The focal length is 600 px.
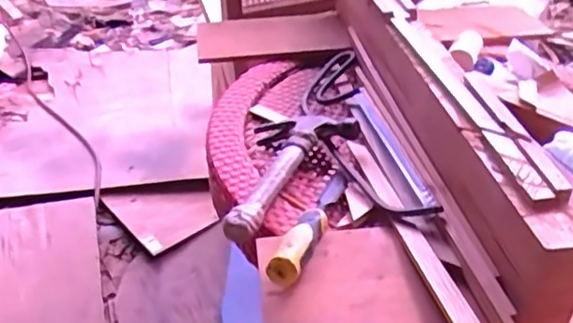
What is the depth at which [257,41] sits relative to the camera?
1051 millimetres

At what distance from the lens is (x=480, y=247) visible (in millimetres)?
557

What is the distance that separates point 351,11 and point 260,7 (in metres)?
0.401

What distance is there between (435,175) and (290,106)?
0.312 metres

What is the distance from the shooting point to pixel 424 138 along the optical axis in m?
0.671

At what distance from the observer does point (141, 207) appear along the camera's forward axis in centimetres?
169.9

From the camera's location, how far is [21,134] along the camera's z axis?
1.805 m

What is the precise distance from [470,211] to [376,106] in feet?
0.899

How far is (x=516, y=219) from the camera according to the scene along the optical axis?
20.23 inches

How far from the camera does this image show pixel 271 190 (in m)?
0.699

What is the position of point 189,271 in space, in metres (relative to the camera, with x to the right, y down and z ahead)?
(-0.245, 0.279, 1.515)

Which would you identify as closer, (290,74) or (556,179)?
(556,179)

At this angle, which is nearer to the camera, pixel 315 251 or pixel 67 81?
pixel 315 251

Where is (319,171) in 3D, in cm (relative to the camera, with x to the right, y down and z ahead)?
(4.3, 1.3, 77.2)

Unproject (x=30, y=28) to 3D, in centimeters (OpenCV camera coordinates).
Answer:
(-97.4, -50.6, 228.5)

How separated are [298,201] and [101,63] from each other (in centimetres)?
176.5

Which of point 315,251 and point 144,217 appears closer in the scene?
point 315,251

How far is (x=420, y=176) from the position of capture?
2.194ft

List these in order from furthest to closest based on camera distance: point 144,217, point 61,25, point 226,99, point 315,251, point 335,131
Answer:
point 61,25
point 144,217
point 226,99
point 335,131
point 315,251

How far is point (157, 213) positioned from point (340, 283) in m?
1.197

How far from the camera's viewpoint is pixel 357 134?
76.8 cm

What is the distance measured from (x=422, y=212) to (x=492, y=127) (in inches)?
4.40

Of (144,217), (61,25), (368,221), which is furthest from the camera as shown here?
(61,25)
